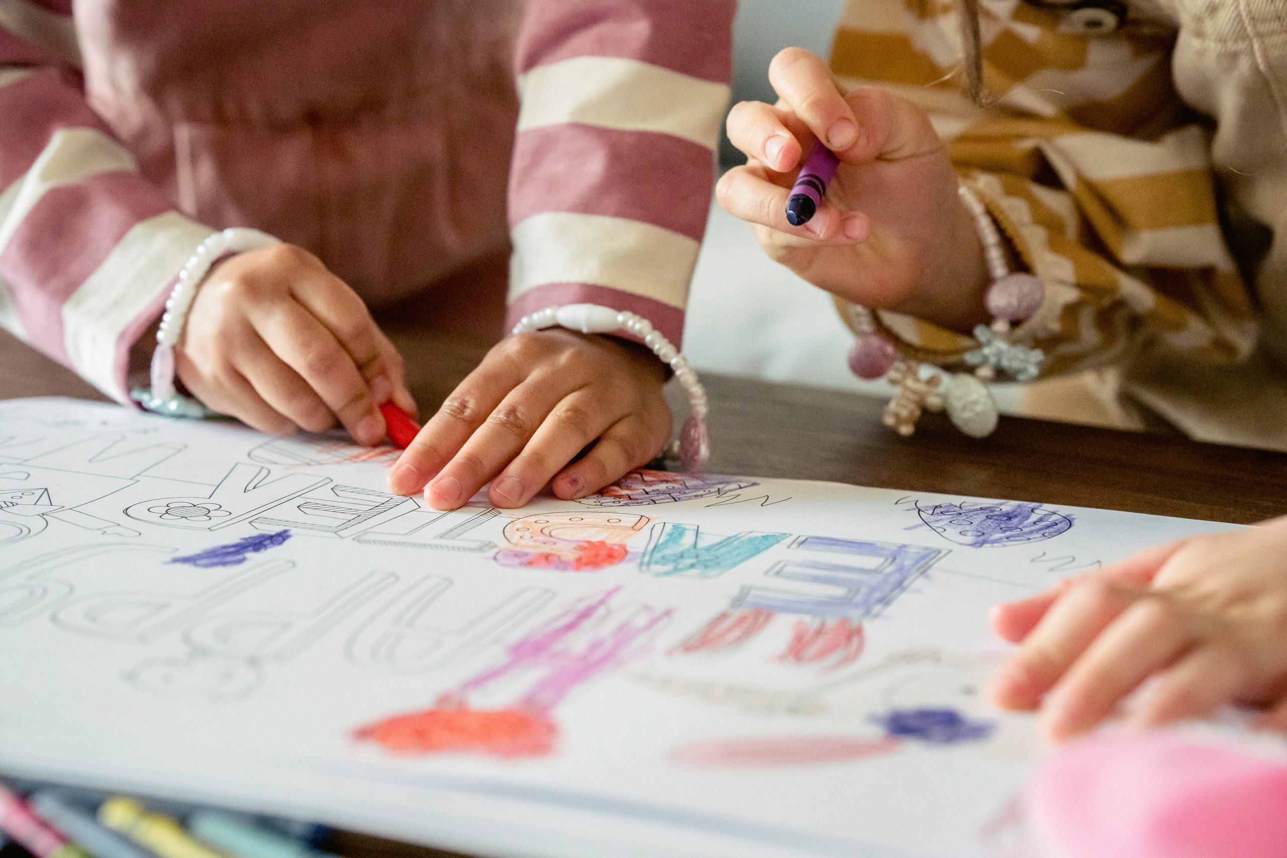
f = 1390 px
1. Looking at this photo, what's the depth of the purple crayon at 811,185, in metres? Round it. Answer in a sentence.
From where the picture was taken, the purple crayon at 811,185 is about 0.43m away.
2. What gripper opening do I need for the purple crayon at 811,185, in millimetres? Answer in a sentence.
The width across the purple crayon at 811,185 works out to 10mm.
